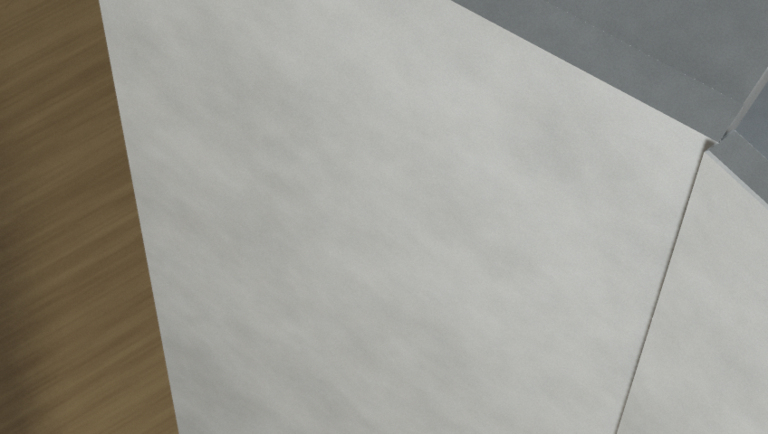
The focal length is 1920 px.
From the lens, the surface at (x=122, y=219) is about 140 cm away.
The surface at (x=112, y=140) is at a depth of 143 cm.
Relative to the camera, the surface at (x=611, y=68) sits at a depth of 65 cm.
